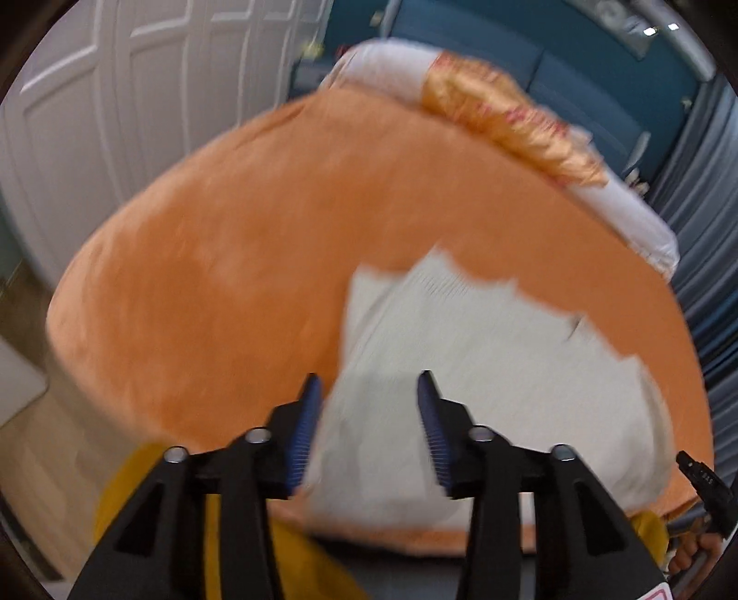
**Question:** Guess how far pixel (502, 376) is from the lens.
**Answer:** about 10.6 in

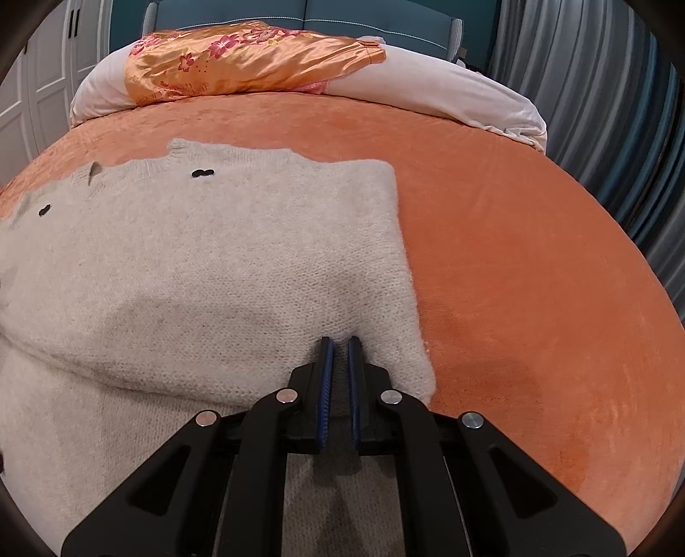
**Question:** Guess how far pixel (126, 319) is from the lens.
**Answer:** about 3.7 in

